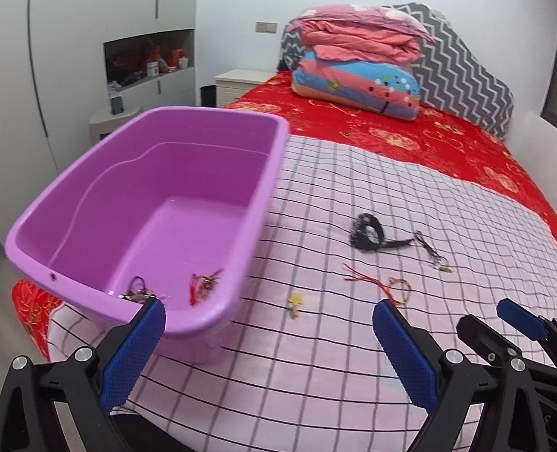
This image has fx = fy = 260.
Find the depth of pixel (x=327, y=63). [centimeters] 101.1
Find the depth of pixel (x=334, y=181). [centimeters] 60.1
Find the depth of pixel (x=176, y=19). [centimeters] 147.7
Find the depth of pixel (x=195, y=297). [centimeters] 34.6
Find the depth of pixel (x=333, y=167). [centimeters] 65.4
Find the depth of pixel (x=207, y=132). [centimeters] 41.4
